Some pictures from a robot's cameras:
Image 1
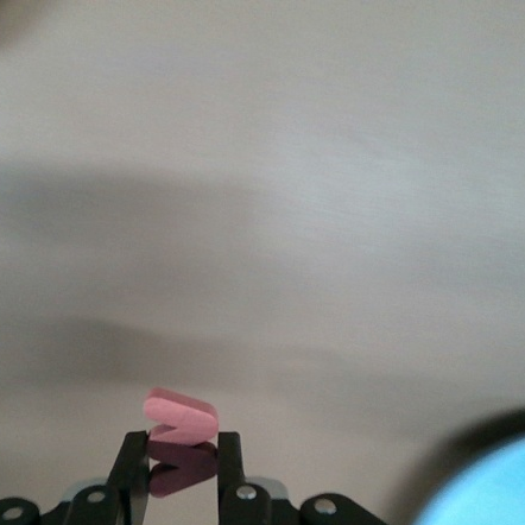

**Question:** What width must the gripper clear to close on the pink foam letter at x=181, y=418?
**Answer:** 1.5 centimeters

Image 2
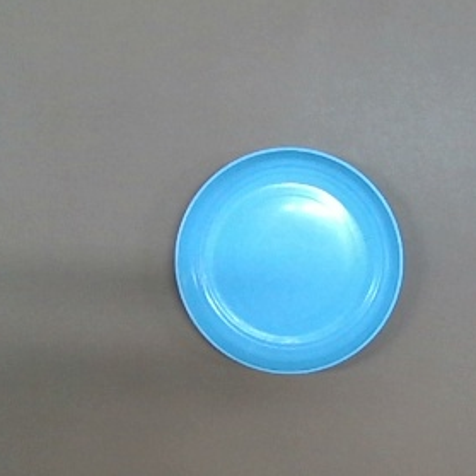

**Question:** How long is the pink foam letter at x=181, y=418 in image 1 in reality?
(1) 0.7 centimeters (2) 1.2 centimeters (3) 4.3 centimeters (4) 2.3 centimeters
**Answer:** 4

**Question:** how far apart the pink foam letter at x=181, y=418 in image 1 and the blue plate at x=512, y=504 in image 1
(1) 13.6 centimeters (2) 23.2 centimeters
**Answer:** 2

